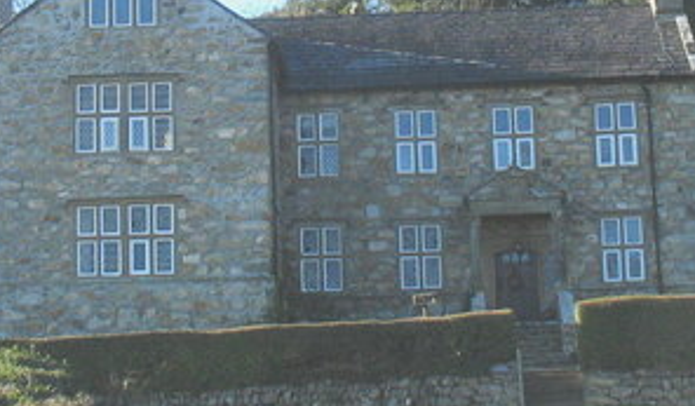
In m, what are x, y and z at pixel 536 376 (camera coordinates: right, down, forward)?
(4.37, 4.05, 34.07)

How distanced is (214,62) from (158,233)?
181 inches

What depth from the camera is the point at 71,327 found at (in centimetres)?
3562

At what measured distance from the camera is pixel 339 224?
129ft

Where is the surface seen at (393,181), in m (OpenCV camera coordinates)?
(1.23, -0.58, 39.31)

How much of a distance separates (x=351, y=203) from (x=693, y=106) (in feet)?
31.0

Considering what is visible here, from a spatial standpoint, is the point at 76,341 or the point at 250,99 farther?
the point at 250,99

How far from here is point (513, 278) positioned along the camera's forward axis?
39682 mm

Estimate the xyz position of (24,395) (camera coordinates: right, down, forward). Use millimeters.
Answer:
(-4674, 2799, 20513)

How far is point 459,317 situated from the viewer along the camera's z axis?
3065 centimetres

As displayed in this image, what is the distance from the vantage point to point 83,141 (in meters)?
36.4

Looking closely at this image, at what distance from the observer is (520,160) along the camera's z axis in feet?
129

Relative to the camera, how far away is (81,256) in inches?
1420

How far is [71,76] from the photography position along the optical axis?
1434 inches

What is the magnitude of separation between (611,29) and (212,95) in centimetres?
1200

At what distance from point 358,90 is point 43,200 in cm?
924

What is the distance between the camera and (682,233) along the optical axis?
38.9 metres

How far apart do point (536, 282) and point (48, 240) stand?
13224 millimetres

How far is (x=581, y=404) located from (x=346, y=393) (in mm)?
5086

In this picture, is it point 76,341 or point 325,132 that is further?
point 325,132
